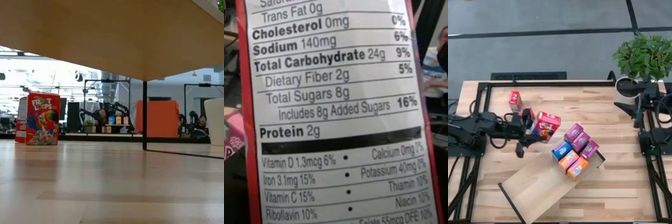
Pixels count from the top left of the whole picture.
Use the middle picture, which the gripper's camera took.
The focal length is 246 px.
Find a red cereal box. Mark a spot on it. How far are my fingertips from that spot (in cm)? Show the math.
Where the fingertips would meet: pixel (325, 133), depth ~ 11.0 cm
Red cereal box: pixel (335, 88), depth ~ 5.8 cm
Forward = object depth - fingertip depth = 5.8 - 11.0 = -5.2 cm
Right of the fingertips ~ -0.2 cm
Down from the fingertips ~ -2.0 cm
Straight-line distance = sqrt(forward**2 + right**2 + down**2) = sqrt((-5.2)**2 + (-0.2)**2 + (-2.0)**2) = 5.6 cm
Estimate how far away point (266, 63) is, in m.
0.062
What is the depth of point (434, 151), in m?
0.069
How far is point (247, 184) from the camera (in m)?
0.060
